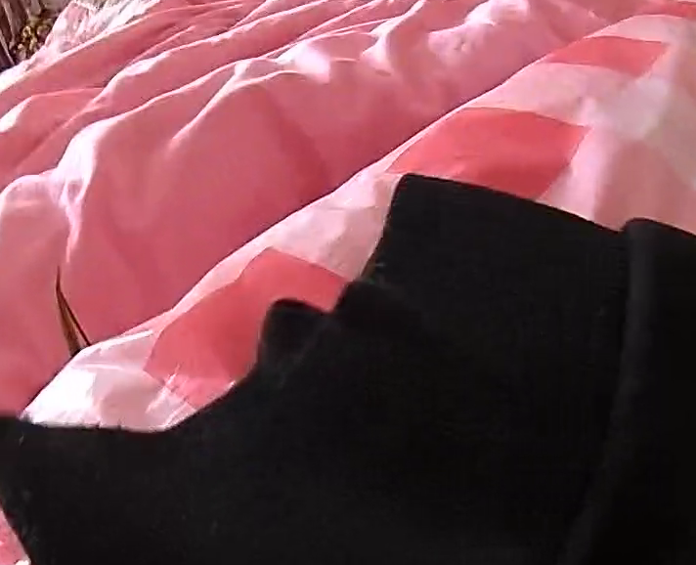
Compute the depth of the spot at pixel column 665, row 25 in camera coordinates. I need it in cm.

27.5cm

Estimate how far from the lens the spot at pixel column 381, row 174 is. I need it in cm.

19.9cm

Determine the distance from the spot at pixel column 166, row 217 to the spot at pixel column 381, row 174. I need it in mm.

150mm

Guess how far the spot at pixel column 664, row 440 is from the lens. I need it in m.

0.097m

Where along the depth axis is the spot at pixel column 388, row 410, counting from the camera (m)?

0.111m

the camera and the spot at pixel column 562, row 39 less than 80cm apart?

yes

